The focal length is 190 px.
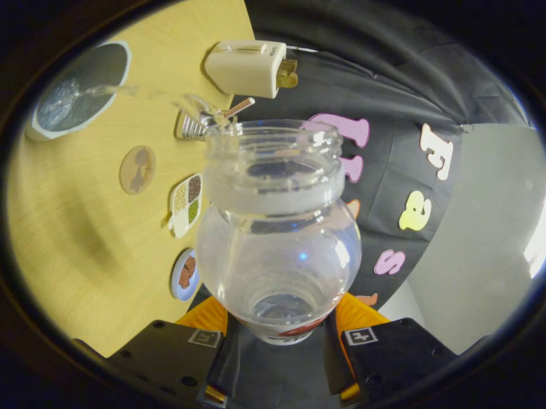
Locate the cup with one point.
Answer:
[78, 88]

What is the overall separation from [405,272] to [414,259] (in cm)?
12.5

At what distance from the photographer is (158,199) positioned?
1.058 feet

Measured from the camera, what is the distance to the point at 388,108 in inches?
27.08

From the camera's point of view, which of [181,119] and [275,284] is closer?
[275,284]

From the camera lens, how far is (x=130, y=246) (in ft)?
0.802

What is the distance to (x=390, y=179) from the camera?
77.8 cm

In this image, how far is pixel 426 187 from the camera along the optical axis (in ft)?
2.575

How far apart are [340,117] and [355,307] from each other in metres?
0.860

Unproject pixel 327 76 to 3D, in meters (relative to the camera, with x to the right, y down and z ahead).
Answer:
(0.245, -0.709, 0.657)

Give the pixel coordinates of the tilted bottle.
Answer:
(278, 227)

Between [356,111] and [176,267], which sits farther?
[356,111]

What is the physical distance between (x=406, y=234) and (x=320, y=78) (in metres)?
1.048

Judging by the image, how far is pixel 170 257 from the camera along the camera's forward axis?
0.386 metres

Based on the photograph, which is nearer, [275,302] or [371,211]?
[275,302]

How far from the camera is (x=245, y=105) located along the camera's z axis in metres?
0.274

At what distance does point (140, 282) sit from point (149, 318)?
13.2cm

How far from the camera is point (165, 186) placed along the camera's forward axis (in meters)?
0.336

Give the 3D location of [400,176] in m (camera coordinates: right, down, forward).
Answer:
(0.639, -0.168, 0.775)
